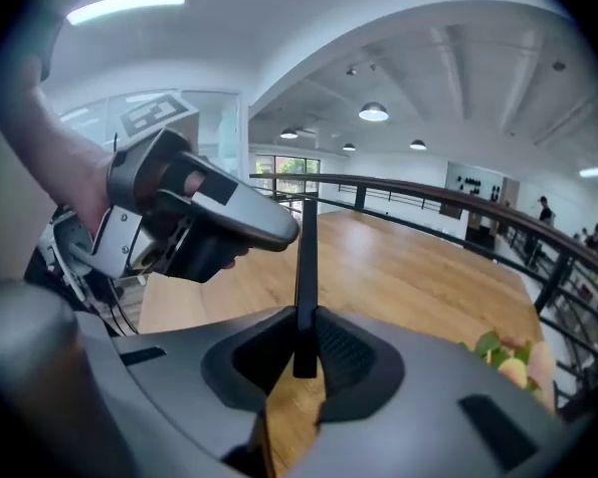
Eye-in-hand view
Q: Camera-to-spot at pixel (384,166) range?
(A) 32 ft
(B) 8 ft
(C) 16 ft
(D) 4 ft
A: (C) 16 ft
Q: What distance is there between the spot at pixel (384,166) and the spot at pixel (330,107)?
(A) 6 ft
(B) 4 ft
(C) 10 ft
(D) 16 ft
A: (C) 10 ft
Q: What is the distance between the camera and the spot at pixel (330,107)?
(A) 44 ft
(B) 11 ft
(C) 22 ft
A: (B) 11 ft
Q: closer one? the spot at pixel (202,292) / the spot at pixel (388,197)
(A) the spot at pixel (202,292)
(B) the spot at pixel (388,197)
A: (A) the spot at pixel (202,292)
Q: Using depth, how far is the spot at pixel (388,197) from the spot at pixel (202,292)?
(A) 37 ft
(B) 21 ft
(C) 12 ft
(D) 7 ft
A: (B) 21 ft
